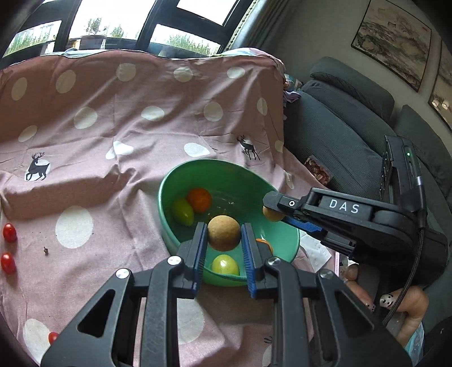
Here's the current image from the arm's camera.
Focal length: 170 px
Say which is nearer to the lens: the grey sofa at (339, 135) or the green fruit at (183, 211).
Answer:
The green fruit, it seems.
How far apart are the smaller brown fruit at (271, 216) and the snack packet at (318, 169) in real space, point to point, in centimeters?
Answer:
I get 52.0 cm.
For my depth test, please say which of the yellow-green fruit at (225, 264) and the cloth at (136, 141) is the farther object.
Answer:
The farther one is the cloth.
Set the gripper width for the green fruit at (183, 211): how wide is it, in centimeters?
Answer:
Around 3.2 cm across.
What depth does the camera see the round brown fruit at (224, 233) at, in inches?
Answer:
I'd say 4.4 in.
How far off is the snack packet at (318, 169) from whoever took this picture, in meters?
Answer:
The depth is 0.588 m.
